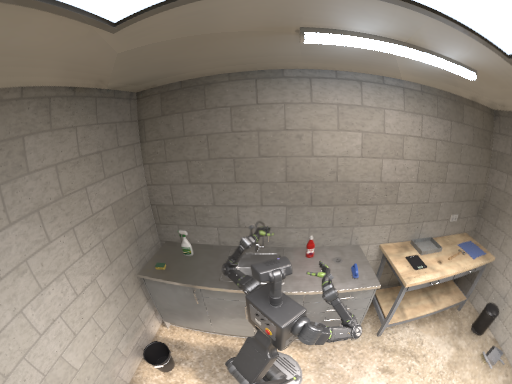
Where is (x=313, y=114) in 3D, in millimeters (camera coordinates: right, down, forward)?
(472, -636, 1554)

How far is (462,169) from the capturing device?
1456mm

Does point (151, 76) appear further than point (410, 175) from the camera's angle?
No

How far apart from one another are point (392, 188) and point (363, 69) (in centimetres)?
111.1

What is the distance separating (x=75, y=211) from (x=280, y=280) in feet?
4.622

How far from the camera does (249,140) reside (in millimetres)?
1688

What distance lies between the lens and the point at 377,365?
124.2 centimetres

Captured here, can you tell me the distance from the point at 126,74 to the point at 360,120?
1.857 m

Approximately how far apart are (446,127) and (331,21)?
1780mm

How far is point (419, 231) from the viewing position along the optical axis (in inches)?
69.02

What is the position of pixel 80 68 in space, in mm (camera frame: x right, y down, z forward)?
(-982, -691, 693)

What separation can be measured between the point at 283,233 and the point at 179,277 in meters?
1.044

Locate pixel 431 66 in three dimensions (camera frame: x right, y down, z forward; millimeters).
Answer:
(1176, -841, 823)

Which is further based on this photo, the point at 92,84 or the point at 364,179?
the point at 364,179

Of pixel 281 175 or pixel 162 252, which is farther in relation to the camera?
pixel 162 252

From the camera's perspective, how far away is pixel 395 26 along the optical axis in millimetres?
528

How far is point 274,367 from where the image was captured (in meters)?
1.213

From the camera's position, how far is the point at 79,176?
107.9 centimetres

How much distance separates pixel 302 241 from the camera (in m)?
1.936

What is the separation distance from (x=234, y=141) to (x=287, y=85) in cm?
65.2

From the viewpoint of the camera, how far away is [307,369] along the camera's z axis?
139.3 centimetres
